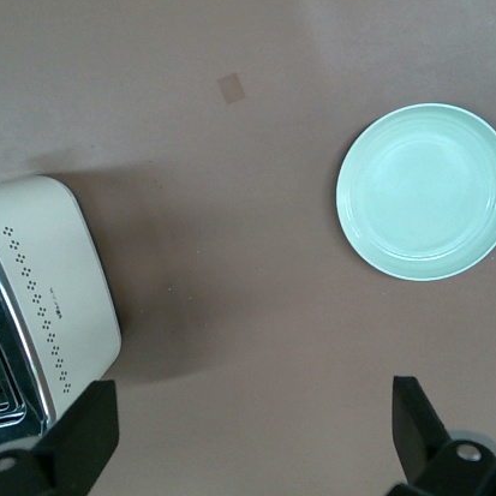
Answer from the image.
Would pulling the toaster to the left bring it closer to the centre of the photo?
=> no
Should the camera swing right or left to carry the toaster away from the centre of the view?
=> right
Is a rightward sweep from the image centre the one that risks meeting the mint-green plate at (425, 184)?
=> yes
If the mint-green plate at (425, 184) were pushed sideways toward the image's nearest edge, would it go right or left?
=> right
